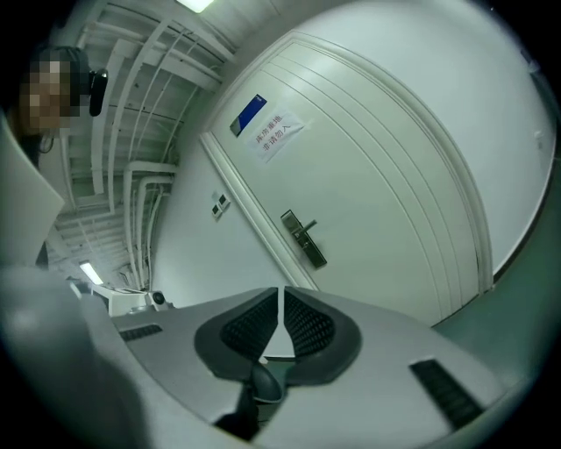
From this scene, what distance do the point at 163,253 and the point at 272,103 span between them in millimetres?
2364

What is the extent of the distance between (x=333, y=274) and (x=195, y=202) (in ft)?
3.845

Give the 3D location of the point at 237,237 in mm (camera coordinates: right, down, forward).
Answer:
(-301, 89, 856)

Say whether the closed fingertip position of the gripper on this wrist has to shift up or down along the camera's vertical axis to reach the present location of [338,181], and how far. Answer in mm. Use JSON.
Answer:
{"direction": "up", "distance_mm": 241}

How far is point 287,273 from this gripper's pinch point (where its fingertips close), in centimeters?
65.5

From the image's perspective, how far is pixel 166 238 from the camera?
1448mm

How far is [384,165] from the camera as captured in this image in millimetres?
454

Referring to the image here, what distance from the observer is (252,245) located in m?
0.812

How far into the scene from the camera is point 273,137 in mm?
629

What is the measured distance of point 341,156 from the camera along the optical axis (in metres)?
0.523

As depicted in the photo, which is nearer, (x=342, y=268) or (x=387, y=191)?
(x=387, y=191)

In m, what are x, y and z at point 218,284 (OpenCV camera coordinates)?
(-0.567, 0.543, 1.059)

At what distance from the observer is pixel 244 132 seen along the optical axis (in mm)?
693

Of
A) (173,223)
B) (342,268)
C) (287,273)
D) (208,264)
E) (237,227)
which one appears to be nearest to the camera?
(342,268)

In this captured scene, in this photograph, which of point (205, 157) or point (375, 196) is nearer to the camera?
point (375, 196)

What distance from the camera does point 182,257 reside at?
51.07 inches

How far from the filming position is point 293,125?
1.894 ft

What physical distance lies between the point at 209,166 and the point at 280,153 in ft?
1.910

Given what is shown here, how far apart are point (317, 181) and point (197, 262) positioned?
128.7 centimetres

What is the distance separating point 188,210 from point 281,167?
996 millimetres

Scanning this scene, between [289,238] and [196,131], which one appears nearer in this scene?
[289,238]

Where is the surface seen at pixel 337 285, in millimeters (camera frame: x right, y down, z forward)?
(292, 327, 638)

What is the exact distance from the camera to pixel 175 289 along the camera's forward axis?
169.8 cm

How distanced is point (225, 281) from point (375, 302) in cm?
106.9

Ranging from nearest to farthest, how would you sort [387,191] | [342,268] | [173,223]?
[387,191] < [342,268] < [173,223]

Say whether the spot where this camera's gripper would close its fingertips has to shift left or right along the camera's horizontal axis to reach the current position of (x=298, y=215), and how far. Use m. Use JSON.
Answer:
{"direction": "right", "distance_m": 0.089}

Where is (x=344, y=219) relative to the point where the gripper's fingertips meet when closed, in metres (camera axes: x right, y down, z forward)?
(0.293, -0.072, 0.464)
